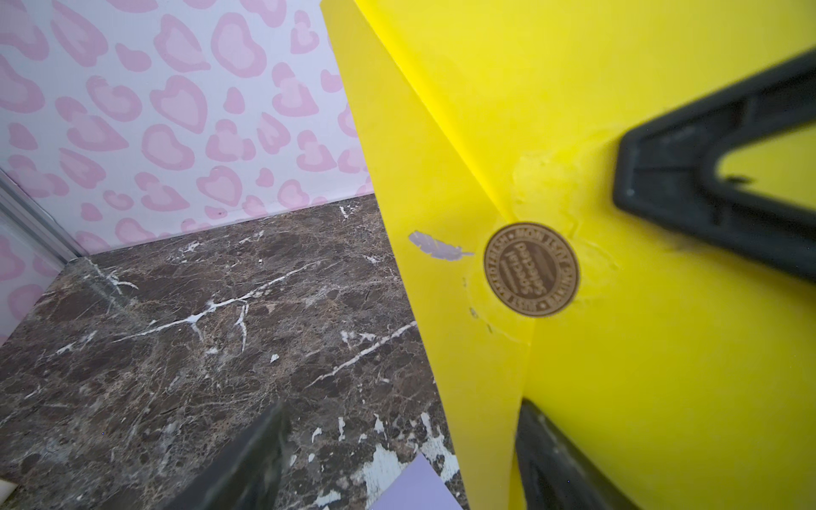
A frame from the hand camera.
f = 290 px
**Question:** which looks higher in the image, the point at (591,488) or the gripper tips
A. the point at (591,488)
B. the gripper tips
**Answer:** B

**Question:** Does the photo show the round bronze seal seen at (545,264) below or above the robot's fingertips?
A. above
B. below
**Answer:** A

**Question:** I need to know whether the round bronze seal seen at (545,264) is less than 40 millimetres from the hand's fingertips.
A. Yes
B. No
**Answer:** B

